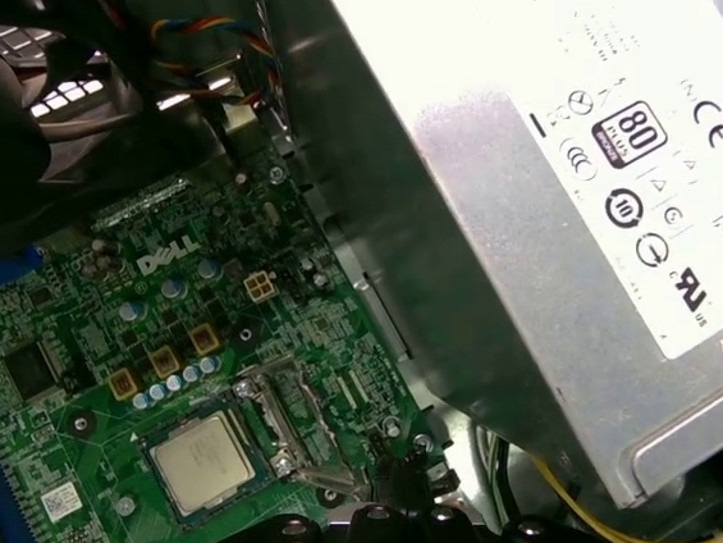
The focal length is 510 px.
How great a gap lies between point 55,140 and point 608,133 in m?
0.138

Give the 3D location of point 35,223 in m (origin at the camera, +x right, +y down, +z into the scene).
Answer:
(-0.106, -0.016, 0.165)

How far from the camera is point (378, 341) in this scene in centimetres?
22.0

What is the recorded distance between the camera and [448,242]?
0.303 ft

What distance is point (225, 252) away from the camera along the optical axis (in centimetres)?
22.1

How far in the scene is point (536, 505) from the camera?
225 mm

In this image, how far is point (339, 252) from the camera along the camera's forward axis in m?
0.231

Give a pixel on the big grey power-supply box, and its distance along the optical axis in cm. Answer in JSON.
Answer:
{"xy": [536, 147], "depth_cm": 8.4}

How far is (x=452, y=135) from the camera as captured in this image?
84mm

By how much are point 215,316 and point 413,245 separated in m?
0.125

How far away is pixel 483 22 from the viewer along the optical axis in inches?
3.40

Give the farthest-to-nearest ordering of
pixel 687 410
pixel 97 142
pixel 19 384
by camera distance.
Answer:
1. pixel 19 384
2. pixel 97 142
3. pixel 687 410

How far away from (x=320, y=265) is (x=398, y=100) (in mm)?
141

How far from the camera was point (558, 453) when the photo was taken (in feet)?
0.305

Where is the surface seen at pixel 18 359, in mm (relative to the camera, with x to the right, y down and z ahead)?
(-140, 36, 207)

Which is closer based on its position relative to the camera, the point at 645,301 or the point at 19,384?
the point at 645,301

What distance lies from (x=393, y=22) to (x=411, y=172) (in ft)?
0.083

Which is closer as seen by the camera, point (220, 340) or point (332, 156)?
point (332, 156)
